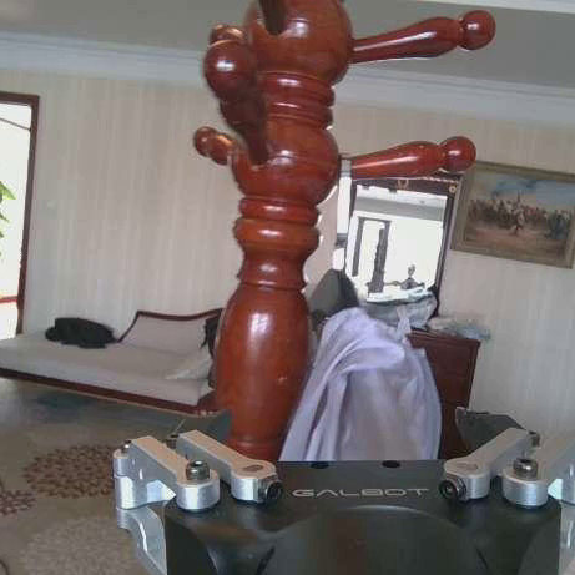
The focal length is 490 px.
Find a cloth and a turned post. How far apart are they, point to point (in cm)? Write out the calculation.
Cloth: at (82, 333), depth ≈ 353.3 cm
Turned post: at (273, 67), depth ≈ 35.2 cm
Difference in the image plane ≈ 171.5 cm
Depth difference = 353.3 - 35.2 = 318.1 cm
Distance = √(difference in the image plane² + depth difference²) = √(171.5² + 318.1²) = 361.4 cm
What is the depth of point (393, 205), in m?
3.367
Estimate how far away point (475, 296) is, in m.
3.408
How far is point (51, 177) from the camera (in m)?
3.716
